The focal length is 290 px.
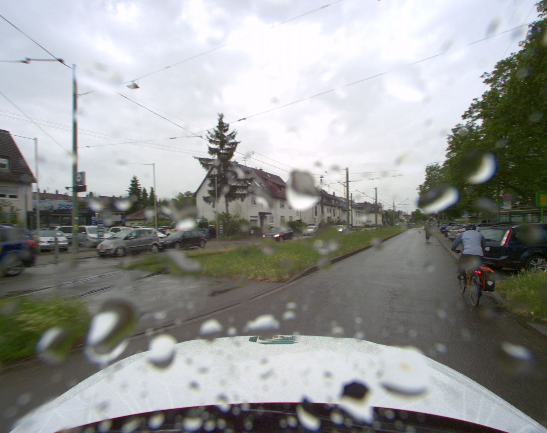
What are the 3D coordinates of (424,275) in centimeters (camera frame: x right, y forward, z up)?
(457, 887, -177)

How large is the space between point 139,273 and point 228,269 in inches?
121

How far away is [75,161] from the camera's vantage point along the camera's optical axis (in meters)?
18.4

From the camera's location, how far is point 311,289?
6811 millimetres

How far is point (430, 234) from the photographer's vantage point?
24.7m

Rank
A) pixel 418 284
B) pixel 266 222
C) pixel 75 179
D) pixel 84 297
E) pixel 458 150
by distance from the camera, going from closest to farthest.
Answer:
pixel 84 297
pixel 418 284
pixel 75 179
pixel 458 150
pixel 266 222

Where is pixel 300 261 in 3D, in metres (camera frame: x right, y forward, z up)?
(0.91, 9.77, -1.50)

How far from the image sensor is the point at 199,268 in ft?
30.3

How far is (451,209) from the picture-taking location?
67293mm

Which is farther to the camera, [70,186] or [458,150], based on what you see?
[458,150]

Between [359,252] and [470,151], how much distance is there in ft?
65.4

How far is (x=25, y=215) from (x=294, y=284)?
3855 centimetres

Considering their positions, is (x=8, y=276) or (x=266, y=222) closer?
(x=8, y=276)

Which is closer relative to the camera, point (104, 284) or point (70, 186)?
point (104, 284)

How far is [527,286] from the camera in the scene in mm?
6514

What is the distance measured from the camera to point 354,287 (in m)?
7.11

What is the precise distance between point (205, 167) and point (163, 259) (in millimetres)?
23295

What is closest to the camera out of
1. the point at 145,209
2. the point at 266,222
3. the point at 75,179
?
the point at 75,179

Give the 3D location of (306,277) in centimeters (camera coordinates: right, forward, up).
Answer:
(93, 816, -168)

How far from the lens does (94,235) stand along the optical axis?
2143 centimetres

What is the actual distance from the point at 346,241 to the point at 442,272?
10126 millimetres

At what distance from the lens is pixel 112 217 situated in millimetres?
40381

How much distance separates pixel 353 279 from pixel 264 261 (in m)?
2.77
